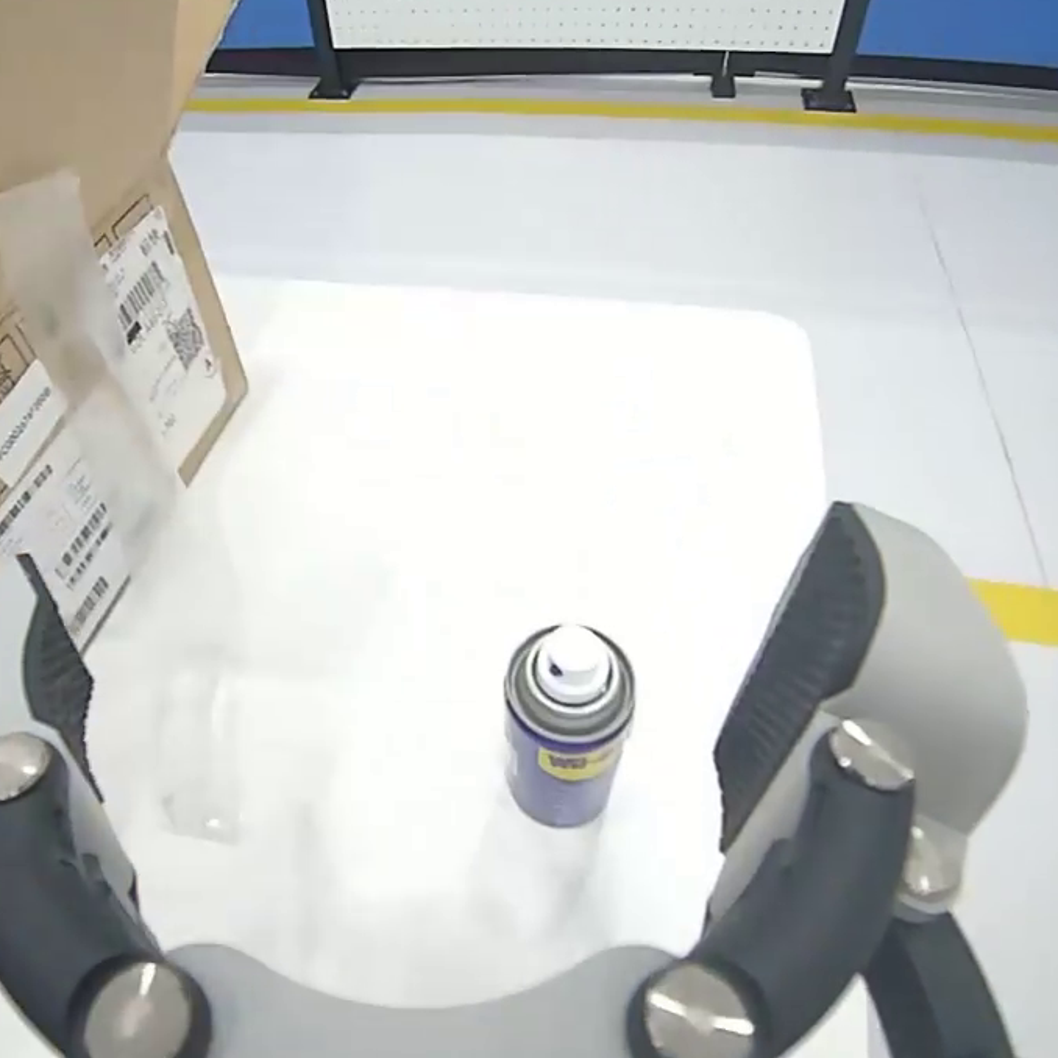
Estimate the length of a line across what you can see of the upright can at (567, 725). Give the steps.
Physical span ≈ 4.4 cm
Edge pixels: (504, 725), (631, 725)
Span in the image = 631 - 504 = 127 px
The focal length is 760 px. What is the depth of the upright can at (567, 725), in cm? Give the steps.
Depth = focal length × physical span / span in the image = 760 × 4.4 / 127 = 26.3 cm
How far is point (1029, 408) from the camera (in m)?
1.30
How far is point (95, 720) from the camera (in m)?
0.36
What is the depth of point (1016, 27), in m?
1.86
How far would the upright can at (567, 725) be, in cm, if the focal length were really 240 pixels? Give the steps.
Depth = focal length × physical span / span in the image = 240 × 4.4 / 127 = 8.3 cm
